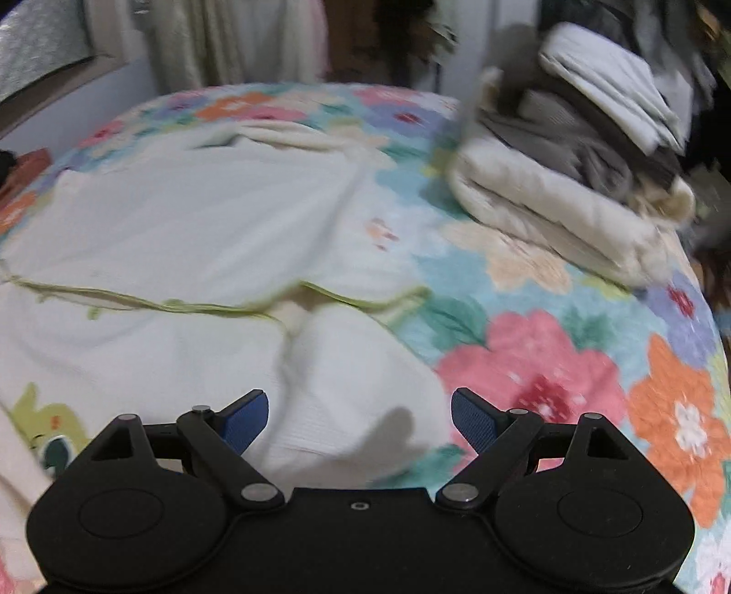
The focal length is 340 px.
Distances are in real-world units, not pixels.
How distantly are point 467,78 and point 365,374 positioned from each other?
130.2 centimetres

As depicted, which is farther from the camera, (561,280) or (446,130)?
(446,130)

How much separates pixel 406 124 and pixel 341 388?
485 millimetres

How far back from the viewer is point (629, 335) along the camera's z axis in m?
0.239

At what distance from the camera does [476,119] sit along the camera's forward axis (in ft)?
1.269

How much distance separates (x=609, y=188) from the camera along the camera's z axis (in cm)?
26.0

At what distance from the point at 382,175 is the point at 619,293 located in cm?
30.5

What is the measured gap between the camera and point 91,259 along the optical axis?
0.985 ft

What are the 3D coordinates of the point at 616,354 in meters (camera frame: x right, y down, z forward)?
(0.218, 0.031, 0.229)

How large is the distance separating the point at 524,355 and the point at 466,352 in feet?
0.153

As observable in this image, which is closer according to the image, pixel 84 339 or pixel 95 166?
pixel 84 339

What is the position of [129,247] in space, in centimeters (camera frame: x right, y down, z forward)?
(-25.1, -7.7, 30.6)

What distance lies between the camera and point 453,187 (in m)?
0.327

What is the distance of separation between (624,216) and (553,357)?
0.173m

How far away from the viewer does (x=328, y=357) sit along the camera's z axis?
8.54 inches

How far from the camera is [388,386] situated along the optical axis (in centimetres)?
20.5

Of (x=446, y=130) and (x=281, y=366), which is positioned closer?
(x=281, y=366)

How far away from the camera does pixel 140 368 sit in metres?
0.225

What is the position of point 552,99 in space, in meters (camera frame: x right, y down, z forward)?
(0.186, -0.211, 0.240)

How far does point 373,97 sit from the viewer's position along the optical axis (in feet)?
1.987

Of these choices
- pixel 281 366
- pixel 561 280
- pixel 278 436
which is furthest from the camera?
pixel 561 280

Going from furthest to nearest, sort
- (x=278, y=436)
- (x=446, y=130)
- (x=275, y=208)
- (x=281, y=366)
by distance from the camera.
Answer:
(x=446, y=130) > (x=275, y=208) > (x=281, y=366) > (x=278, y=436)

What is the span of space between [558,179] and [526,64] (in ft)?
0.498
